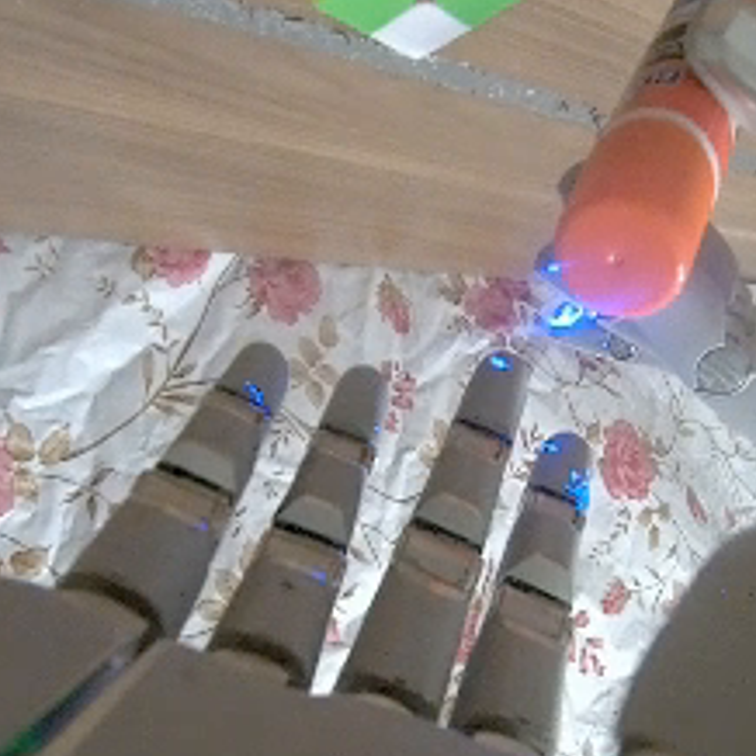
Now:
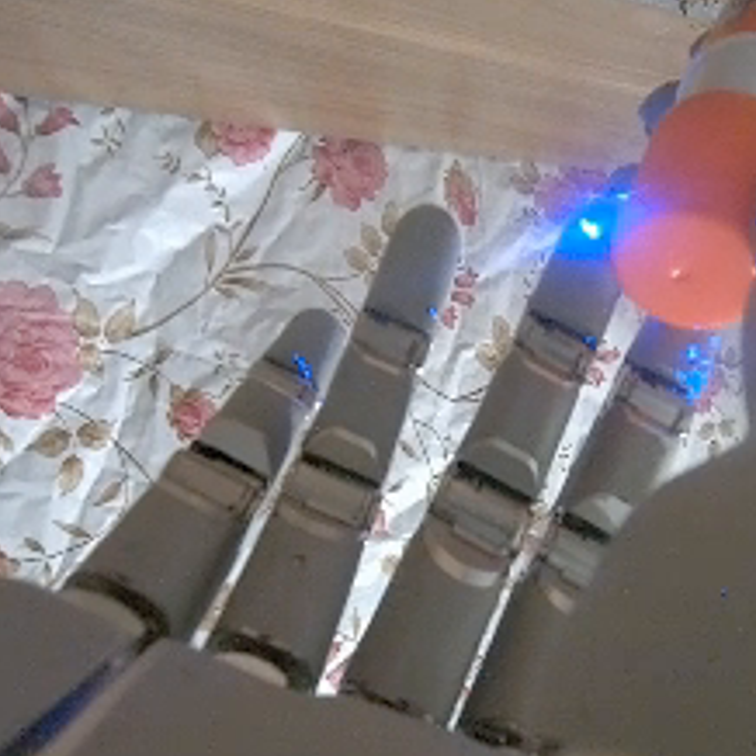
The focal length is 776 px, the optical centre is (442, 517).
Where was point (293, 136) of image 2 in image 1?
[227, 258]
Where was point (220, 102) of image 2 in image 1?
[155, 227]
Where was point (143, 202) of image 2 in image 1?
[78, 325]
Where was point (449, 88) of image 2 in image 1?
[379, 205]
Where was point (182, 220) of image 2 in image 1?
[118, 341]
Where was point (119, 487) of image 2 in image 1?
hidden
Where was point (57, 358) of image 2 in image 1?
out of view
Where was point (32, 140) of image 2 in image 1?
out of view
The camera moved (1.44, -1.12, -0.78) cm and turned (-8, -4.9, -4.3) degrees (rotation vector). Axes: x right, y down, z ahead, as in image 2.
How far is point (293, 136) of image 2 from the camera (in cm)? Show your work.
Match in image 1: (227, 258)
Lens distortion: small, but non-square pixels can throw off triangulation
Depth by eye ≈ 56.5 cm
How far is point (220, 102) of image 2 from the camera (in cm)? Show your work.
Match in image 1: (155, 227)
Lens distortion: small, but non-square pixels can throw off triangulation
Depth by eye ≈ 49.8 cm
